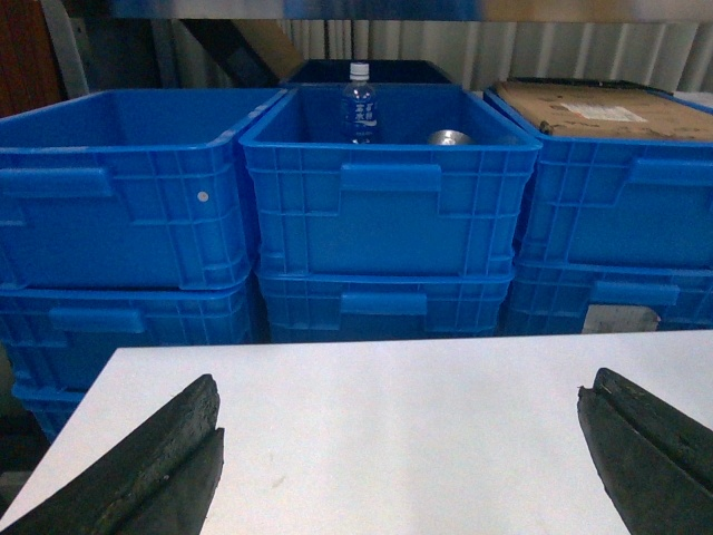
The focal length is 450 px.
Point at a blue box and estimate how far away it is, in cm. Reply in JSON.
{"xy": [402, 205], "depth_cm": 48.7}
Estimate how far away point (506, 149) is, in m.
0.45
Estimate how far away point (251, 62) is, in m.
1.17
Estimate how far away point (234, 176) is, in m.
0.47
